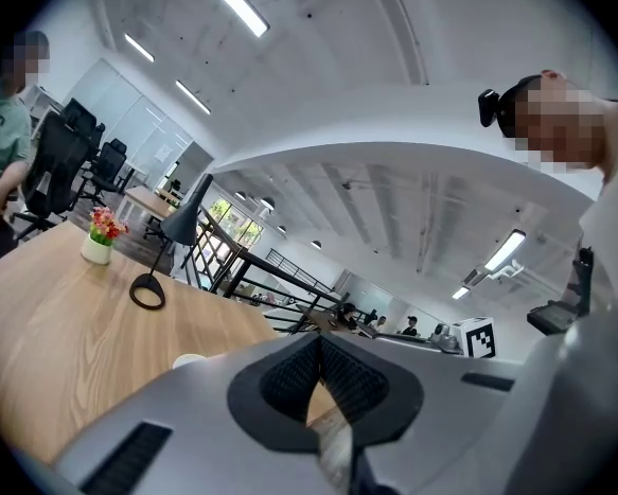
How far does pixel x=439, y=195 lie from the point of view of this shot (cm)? 205.9 centimetres
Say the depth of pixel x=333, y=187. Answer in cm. 393.0 centimetres
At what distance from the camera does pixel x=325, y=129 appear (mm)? 1522 millimetres
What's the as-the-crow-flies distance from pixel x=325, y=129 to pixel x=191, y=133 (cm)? 444.0 centimetres
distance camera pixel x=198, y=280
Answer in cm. 152.0 centimetres
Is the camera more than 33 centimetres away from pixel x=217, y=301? Yes
